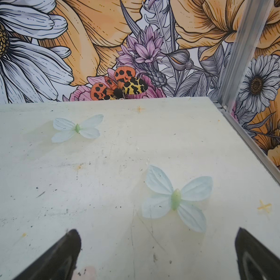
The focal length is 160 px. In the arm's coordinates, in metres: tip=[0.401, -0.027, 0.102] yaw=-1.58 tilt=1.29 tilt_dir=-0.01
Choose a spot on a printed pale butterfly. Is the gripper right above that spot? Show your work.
Printed pale butterfly: at (176, 199)
Going straight down, the gripper lands at: (153, 274)
Offset right in the picture ~ 0.030 m
Offset up in the picture ~ 0.079 m
Picture right, in the arm's axes = (cos(yaw), sin(yaw)) = (cos(-1.58), sin(-1.58)) = (-0.009, -1.000)
Picture up, in the arm's axes = (-sin(yaw), cos(yaw)) = (1.000, -0.009)
Move = offset right * picture right + offset up * picture up = 0.030 * (-0.009, -1.000) + 0.079 * (1.000, -0.009) = (0.079, -0.031) m
New position = tip + move = (0.401, -0.027) + (0.079, -0.031) = (0.480, -0.058) m
Distance to move = sqrt(0.079**2 + (-0.031)**2) = 0.085 m
Lined up (within 0.02 m)? 0.085 >= 0.02, so no
